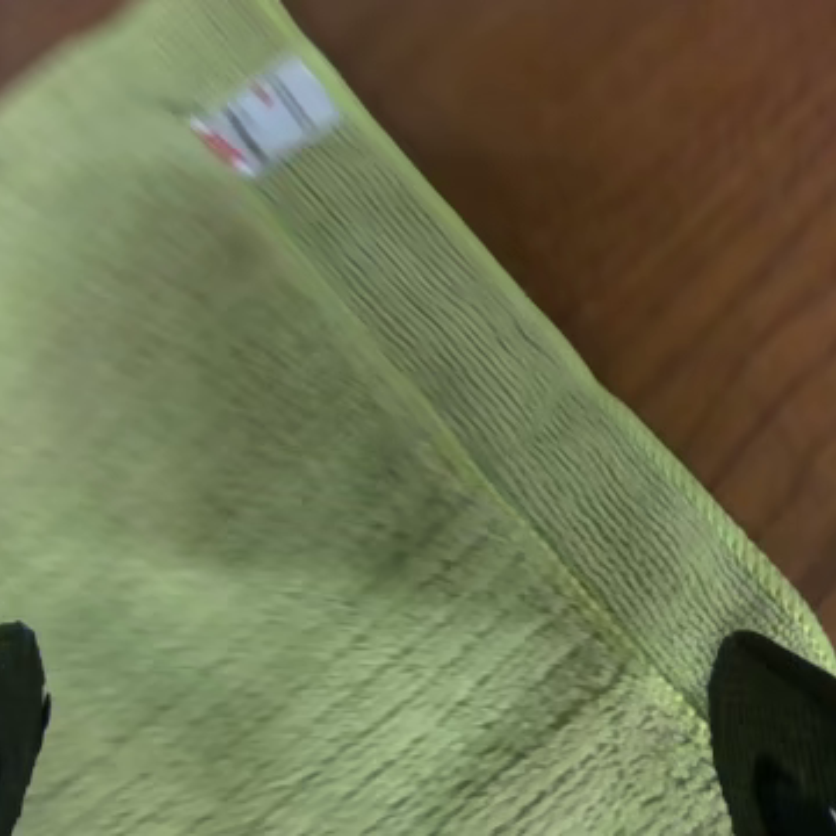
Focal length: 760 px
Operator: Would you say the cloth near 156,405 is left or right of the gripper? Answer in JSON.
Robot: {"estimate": "left"}
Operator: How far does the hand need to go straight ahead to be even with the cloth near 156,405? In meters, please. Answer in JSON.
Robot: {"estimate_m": 0.075}
